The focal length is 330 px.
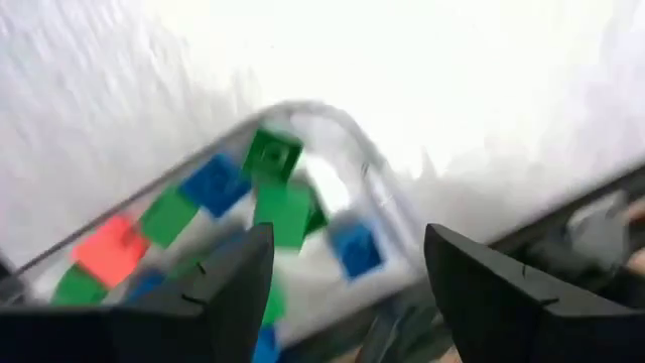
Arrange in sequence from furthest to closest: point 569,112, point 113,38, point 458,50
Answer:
1. point 569,112
2. point 458,50
3. point 113,38

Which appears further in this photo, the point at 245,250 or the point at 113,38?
the point at 113,38

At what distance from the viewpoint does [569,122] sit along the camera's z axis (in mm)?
276

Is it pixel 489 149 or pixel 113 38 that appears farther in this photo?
pixel 489 149

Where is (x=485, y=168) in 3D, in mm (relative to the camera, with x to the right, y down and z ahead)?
(137, -12, 275)

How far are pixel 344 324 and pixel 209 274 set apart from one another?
0.826ft

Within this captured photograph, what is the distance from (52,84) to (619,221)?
0.450 m

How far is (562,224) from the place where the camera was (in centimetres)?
26.7

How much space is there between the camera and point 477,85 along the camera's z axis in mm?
253

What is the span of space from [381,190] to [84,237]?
22.1cm

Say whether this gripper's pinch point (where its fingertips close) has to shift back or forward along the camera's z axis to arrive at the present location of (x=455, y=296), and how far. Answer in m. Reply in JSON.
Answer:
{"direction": "back", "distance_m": 0.026}

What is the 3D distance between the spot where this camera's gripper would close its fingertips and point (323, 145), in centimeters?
14.3

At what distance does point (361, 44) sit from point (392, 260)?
0.580ft

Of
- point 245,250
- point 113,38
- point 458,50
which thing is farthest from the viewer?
point 458,50

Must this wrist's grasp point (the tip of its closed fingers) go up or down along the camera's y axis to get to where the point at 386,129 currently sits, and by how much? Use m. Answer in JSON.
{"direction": "up", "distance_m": 0.059}

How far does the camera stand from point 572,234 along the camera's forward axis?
252 millimetres

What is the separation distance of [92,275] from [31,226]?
58 millimetres

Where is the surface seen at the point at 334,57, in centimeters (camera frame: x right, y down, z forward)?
(0.8, -8.7, 22.8)

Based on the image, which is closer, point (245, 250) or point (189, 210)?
point (245, 250)

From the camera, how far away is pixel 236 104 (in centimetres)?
22.4

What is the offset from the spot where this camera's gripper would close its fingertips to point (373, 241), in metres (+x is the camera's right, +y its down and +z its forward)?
(0.030, 0.028, 0.151)

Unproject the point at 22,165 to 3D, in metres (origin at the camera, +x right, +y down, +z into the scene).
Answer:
(-0.195, -0.011, 0.210)

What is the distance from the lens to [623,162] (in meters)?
0.297

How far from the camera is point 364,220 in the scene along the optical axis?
266 millimetres

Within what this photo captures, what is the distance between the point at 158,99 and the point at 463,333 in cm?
21.7

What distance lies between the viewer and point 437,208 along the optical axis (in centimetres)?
27.7

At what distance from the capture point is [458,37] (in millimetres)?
240
